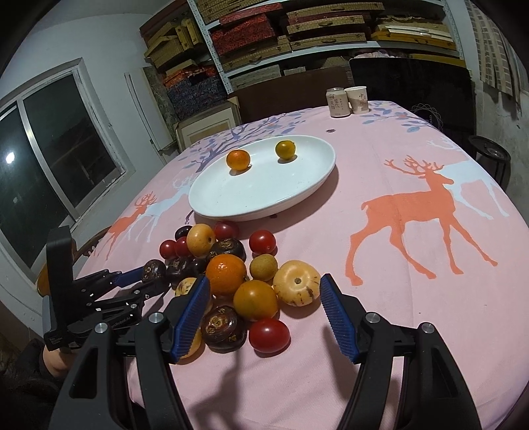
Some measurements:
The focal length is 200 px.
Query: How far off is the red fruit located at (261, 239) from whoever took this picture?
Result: 0.219 m
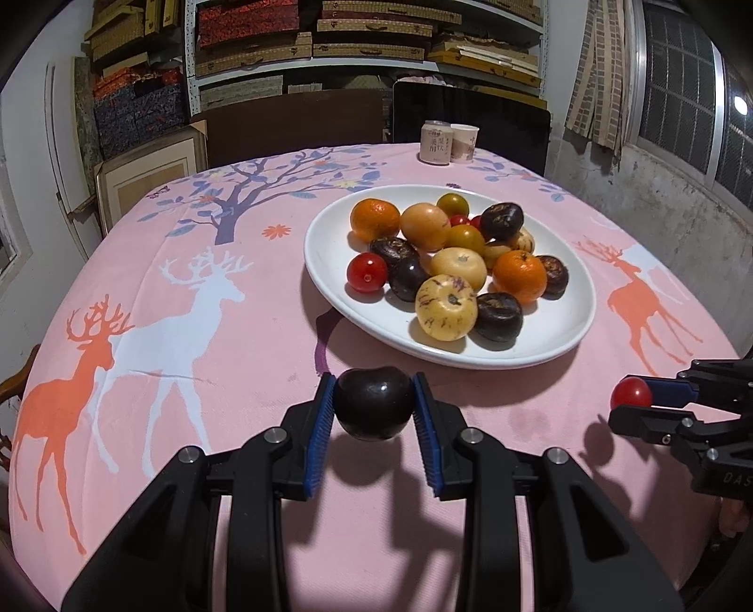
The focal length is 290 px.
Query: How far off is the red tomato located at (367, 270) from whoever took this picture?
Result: 0.202 m
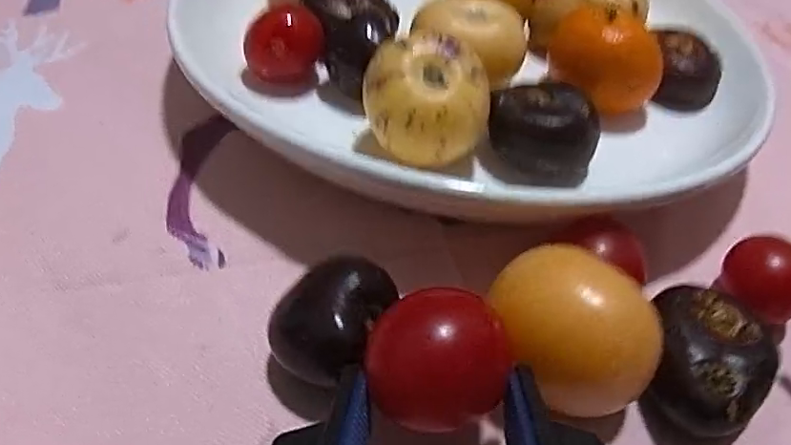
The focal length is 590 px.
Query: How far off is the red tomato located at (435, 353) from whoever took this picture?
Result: 0.112 m
